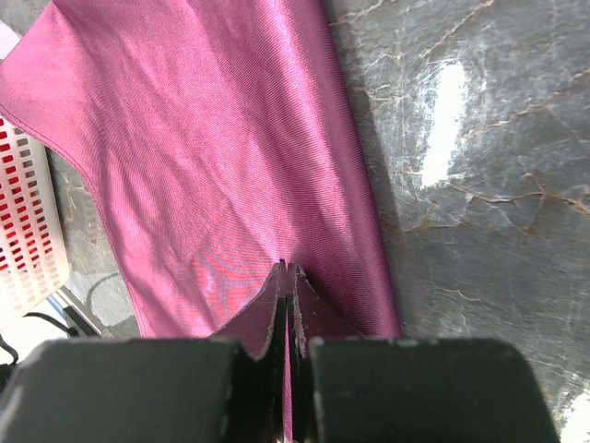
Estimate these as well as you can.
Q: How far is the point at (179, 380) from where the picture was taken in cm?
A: 3.2
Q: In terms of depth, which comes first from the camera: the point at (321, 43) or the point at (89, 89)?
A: point at (321, 43)
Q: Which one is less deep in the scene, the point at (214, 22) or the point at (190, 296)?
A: point at (214, 22)
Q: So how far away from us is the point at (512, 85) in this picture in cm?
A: 8.2
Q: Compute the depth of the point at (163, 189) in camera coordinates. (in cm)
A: 20.0
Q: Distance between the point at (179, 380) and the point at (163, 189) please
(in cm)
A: 18.3
